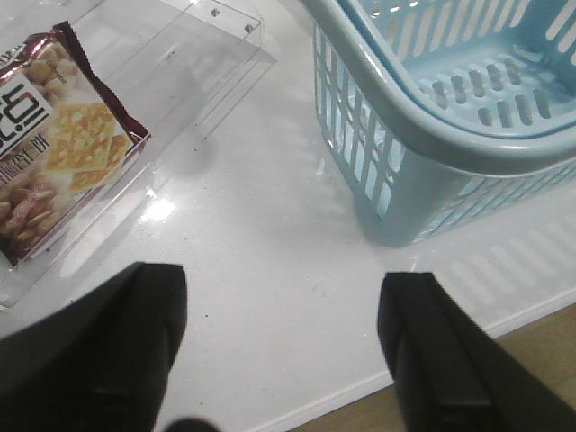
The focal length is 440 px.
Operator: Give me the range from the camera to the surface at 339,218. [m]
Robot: 0.383 meters
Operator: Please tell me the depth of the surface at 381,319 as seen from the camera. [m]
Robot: 0.110 meters
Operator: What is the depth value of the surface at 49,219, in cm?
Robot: 34.3 centimeters
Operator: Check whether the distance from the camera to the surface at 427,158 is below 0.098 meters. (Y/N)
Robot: N
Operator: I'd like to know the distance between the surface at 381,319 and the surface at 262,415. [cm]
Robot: 23.4 centimeters
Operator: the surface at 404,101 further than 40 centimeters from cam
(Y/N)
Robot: N
